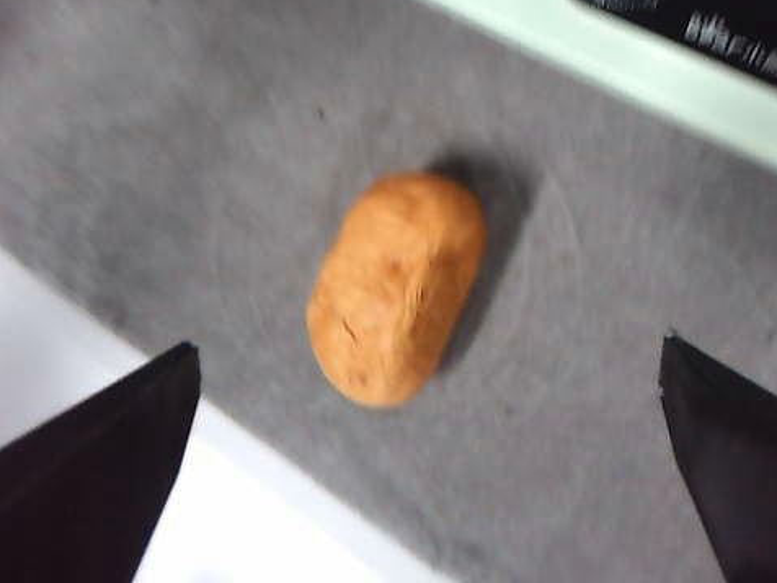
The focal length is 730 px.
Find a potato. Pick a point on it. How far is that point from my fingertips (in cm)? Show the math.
Where the fingertips would meet: at (435, 365), depth ≈ 12.3 cm
Potato: at (395, 286), depth ≈ 25.8 cm
Ahead = object depth - fingertip depth = 25.8 - 12.3 = 13.5 cm
Right of the fingertips ≈ -1.3 cm
Down from the fingertips ≈ 0.5 cm
Straight-line distance = √(ahead² + right² + down²) = √(13.5² + (-1.3)² + 0.5²) = 13.6 cm
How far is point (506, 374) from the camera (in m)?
0.295
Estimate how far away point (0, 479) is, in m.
0.080
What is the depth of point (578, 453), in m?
0.284
